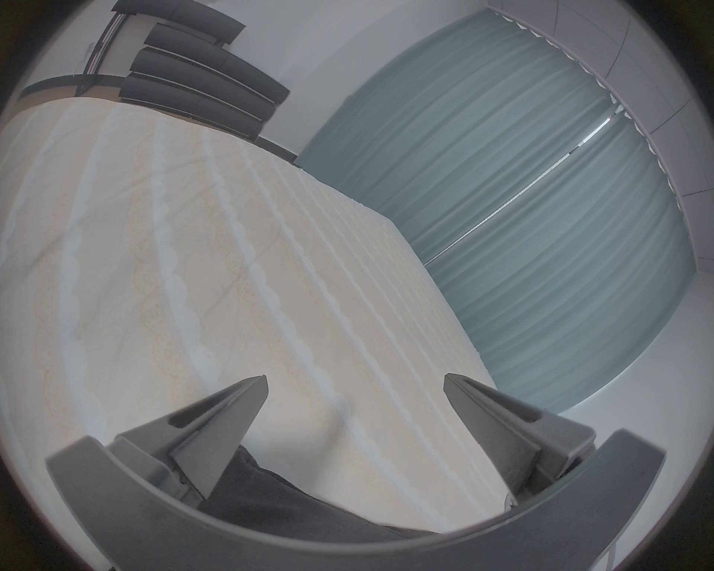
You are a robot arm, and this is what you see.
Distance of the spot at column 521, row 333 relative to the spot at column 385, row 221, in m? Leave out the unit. 1.194
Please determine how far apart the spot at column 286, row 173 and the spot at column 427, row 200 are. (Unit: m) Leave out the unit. 1.150
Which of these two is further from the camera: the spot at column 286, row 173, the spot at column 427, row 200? spot at column 427, row 200
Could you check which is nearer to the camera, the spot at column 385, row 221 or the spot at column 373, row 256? spot at column 373, row 256
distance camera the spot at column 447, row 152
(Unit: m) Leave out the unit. 1.129
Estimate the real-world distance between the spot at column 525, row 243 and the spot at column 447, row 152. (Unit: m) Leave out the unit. 0.826
